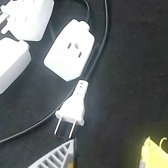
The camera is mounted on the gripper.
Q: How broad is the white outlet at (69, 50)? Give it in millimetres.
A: 32 mm
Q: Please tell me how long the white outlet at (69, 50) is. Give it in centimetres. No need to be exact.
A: 6 cm
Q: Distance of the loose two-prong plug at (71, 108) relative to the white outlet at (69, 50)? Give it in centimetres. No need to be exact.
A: 5 cm
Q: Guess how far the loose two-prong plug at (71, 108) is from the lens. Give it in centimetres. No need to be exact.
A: 18 cm
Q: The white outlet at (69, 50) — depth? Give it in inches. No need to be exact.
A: 7 in
